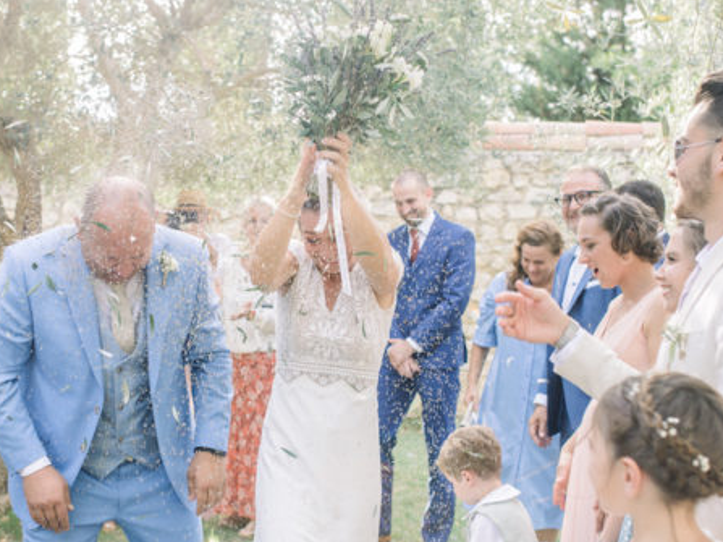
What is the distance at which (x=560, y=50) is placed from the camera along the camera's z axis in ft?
65.5

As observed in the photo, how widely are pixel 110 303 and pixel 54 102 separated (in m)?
3.48

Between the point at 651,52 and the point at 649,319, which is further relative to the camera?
the point at 651,52

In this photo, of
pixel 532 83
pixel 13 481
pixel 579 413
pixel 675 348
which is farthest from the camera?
pixel 532 83

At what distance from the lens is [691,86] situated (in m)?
7.25

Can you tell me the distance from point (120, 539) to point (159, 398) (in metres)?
3.43

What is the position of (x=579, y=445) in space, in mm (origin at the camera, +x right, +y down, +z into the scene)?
(859, 692, 3686)

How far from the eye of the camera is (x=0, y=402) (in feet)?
11.9

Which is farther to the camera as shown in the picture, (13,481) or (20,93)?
(20,93)

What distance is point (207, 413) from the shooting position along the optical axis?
405 centimetres

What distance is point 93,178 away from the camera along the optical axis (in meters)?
6.91

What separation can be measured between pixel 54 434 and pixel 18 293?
601 millimetres

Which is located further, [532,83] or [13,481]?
[532,83]

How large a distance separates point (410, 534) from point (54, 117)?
4239mm

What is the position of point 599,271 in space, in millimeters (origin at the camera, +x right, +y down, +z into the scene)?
(1014, 4, 4052)

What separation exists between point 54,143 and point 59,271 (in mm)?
3456

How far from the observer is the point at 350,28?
3739mm

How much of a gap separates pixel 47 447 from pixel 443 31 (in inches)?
169

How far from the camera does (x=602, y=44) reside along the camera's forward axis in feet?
18.2

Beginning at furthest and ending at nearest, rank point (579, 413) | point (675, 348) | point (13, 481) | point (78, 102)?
point (78, 102) > point (579, 413) > point (13, 481) > point (675, 348)

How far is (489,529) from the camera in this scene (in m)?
3.79

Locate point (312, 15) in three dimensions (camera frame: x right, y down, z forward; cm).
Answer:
(-33, -172, 631)

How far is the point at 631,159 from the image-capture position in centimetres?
901
